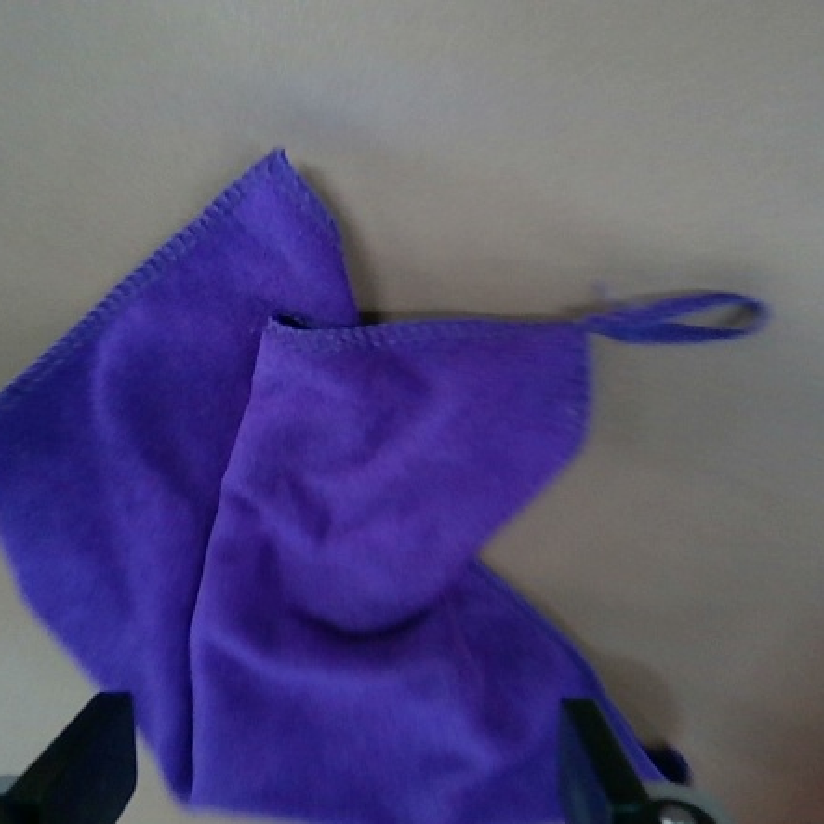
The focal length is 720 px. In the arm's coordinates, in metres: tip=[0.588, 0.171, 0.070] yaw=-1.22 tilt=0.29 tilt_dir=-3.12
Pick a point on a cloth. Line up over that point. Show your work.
Cloth: pixel (339, 558)
Spot straight below the gripper: (382, 567)
Offset right in the picture ≈ -0.013 m
Offset up in the picture ≈ 0.003 m
Picture right, in the arm's axes = (cos(yaw), sin(yaw)) = (cos(-1.22), sin(-1.22)) = (0.344, -0.939)
Picture up, in the arm's axes = (-sin(yaw), cos(yaw)) = (0.939, 0.344)
Move = offset right × picture right + offset up × picture up = -0.013 × (0.344, -0.939) + 0.003 × (0.939, 0.344) = (-0.002, 0.013) m
Target = tip + move = (0.588, 0.171) + (-0.002, 0.013) = (0.586, 0.184) m
Length of the move = √((-0.002)² + 0.013²) = 0.013 m
Lined up before moving (within 0.02 m)? 0.013 < 0.02, so yes
